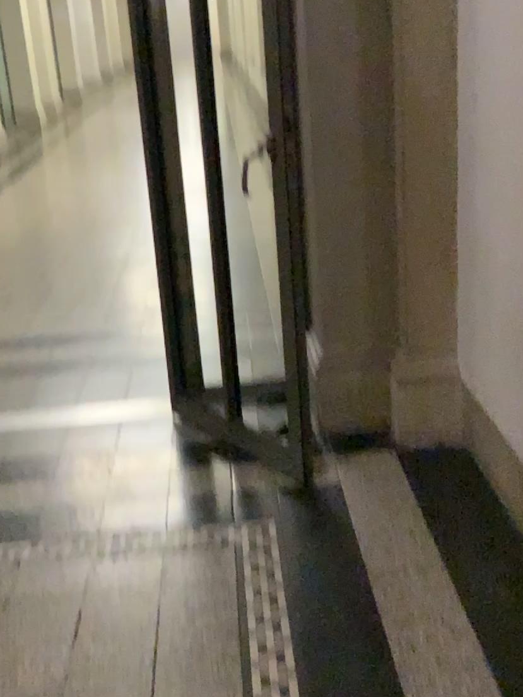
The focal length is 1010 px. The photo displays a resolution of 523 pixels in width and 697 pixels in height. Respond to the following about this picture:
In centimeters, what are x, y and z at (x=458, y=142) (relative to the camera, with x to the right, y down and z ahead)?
(58, -61, 303)

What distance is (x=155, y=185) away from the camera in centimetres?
364

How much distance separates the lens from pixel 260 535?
9.19ft

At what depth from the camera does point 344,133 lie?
327 cm

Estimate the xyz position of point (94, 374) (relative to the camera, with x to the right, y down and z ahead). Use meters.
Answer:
(-0.68, 0.11, 4.10)

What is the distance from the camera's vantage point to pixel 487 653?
223 centimetres

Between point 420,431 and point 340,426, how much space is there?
0.27 m

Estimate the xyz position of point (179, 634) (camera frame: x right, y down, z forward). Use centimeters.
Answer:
(-20, 68, 239)

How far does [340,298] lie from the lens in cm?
352

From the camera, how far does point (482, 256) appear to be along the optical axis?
2.94 m

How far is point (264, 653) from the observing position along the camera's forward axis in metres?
2.28

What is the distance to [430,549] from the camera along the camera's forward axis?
266cm

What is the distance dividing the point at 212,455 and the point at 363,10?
4.80 feet

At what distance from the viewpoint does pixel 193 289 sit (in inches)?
139
